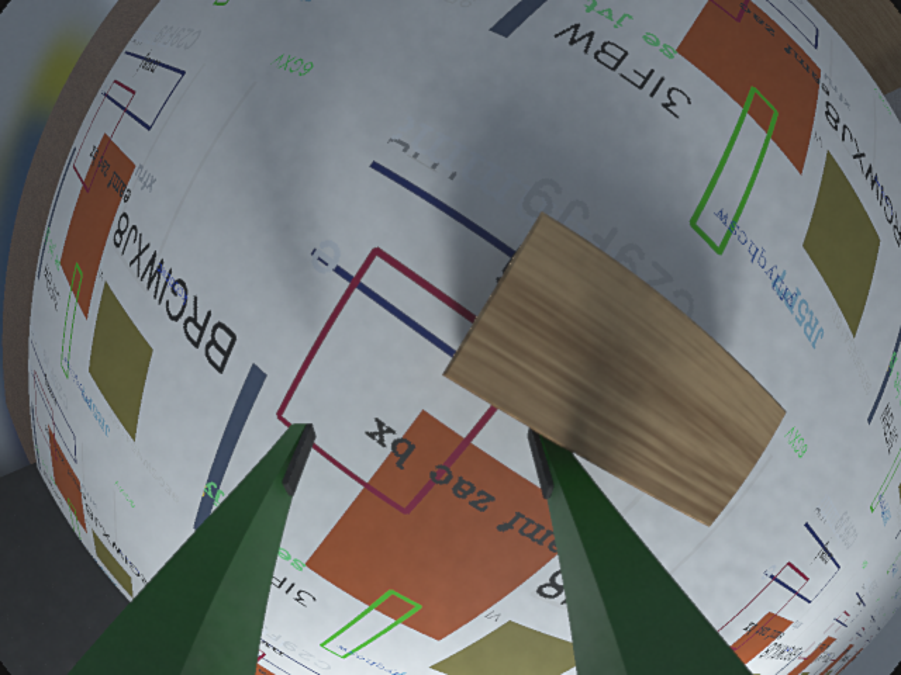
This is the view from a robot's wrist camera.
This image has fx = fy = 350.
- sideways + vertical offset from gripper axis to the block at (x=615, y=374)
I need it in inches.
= right 2.2, up 1.4
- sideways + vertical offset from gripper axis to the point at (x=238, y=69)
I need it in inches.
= left 4.4, up 6.3
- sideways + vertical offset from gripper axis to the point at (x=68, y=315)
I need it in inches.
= left 13.0, up 0.8
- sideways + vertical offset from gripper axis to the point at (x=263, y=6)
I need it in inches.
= left 4.2, up 8.5
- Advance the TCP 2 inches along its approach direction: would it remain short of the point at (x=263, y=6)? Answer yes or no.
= yes
